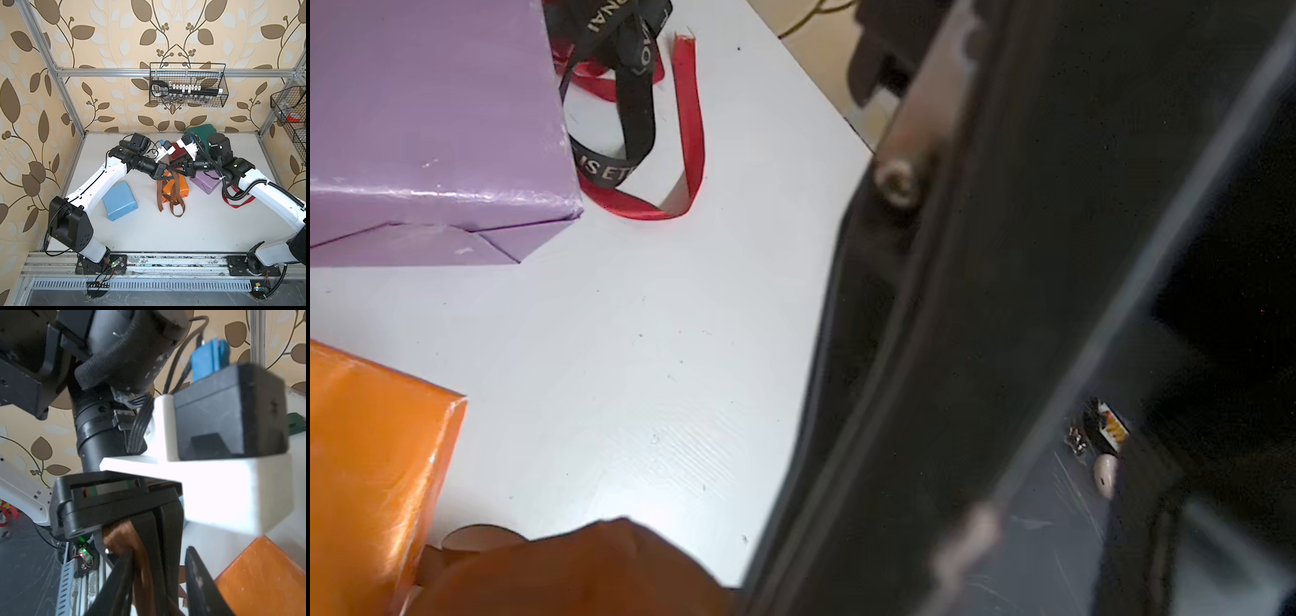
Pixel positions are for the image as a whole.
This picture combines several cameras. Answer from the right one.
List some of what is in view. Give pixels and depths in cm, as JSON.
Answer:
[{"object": "lilac box", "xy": [370, 65], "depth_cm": 25.0}]

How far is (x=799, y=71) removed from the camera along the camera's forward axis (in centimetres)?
62.7

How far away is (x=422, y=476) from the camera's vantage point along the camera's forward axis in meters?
0.22

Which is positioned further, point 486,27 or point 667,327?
point 667,327

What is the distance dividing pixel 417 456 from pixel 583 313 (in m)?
0.16

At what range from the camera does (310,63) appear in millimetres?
235

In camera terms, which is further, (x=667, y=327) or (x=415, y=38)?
(x=667, y=327)

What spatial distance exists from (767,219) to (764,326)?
9.3 cm

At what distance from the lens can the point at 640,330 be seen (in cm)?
39.7

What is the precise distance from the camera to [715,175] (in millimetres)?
495

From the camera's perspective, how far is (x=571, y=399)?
1.145 feet

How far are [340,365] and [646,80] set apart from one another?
29.7 cm

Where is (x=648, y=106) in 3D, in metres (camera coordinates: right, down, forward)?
(-0.113, -0.134, 0.442)

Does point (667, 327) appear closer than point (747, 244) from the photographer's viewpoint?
Yes

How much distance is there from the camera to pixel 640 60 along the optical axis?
422 millimetres

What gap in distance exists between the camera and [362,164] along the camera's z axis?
0.24 metres

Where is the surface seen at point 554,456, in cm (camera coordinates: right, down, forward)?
(-13.8, 7.7, 33.1)

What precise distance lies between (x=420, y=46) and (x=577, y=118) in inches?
5.88
